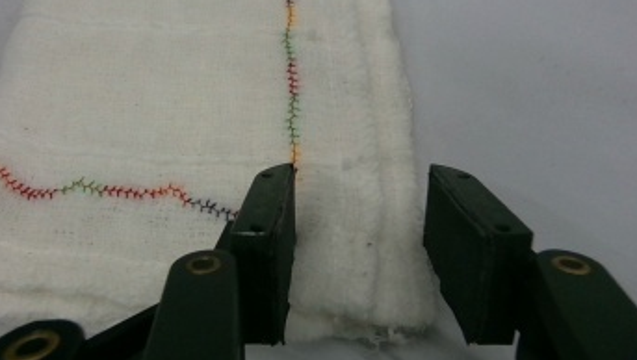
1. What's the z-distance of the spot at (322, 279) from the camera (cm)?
9.4 centimeters from the camera.
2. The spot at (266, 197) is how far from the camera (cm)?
It's about 8.1 centimeters away.
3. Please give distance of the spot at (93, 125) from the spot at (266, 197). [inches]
Best guess: 3.1 inches.
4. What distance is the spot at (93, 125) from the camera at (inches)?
The camera is 5.0 inches from the spot at (93, 125).
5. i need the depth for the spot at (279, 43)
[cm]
Depth: 13.7 centimeters.
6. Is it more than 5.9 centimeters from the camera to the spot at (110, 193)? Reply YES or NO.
YES.
